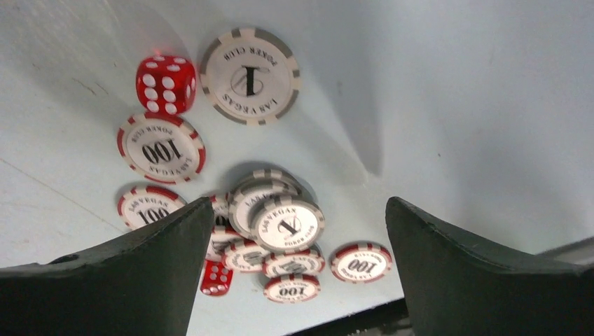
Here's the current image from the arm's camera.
jaw tips to the red die at x=166, y=73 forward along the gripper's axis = 12 millimetres
the red die at x=166, y=73 lateral side relative to the gripper = left
